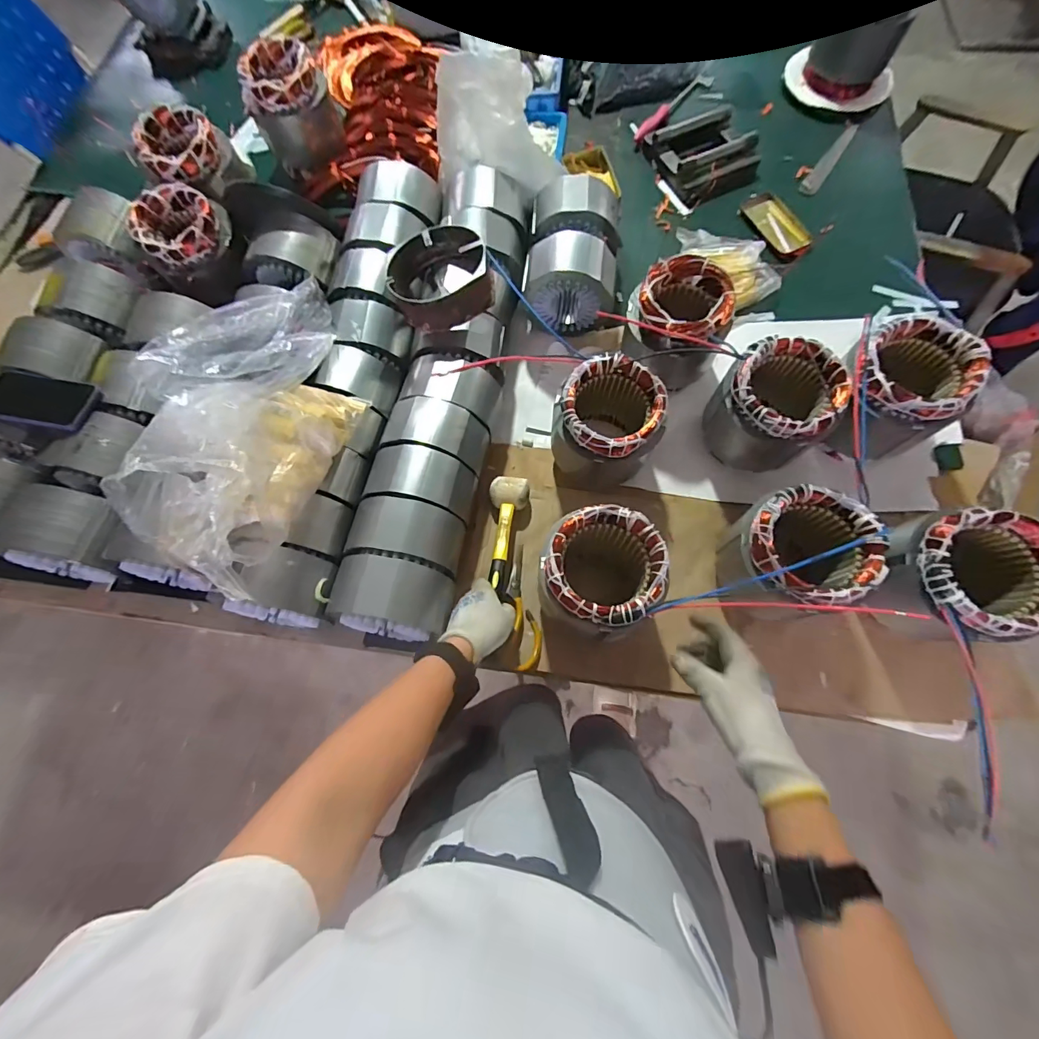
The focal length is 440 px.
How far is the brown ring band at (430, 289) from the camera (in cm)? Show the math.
Edge pixels: (386, 280), (494, 280)
Physical span ≈ 16.1 cm
Span in pixels = 494 − 386 = 108 px
Distance from the camera = focal length × physical span ÷ span in pixels = 440 × 16.1 ÷ 108 = 65.6 cm
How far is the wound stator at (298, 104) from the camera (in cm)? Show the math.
Edge pixels: (256, 39), (324, 166)
Physical span ≈ 27.6 cm
Span in pixels = √((324 − 256)² + (166 − 39)²) = 144 px
Distance from the camera = focal length × physical span ÷ span in pixels = 440 × 27.6 ÷ 144 = 84.3 cm
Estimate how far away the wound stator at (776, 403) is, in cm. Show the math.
Edge pixels: (823, 345), (724, 465)
Physical span ≈ 22.3 cm
Span in pixels = √((823 − 724)² + (465 − 345)²) = 156 px
Distance from the camera = focal length × physical span ÷ span in pixels = 440 × 22.3 ÷ 156 = 62.9 cm
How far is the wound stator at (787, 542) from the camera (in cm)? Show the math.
Edge pixels: (717, 548), (889, 548)
Physical span ≈ 21.7 cm
Span in pixels = 889 − 717 = 172 px
Distance from the camera = focal length × physical span ÷ span in pixels = 440 × 21.7 ÷ 172 = 55.5 cm
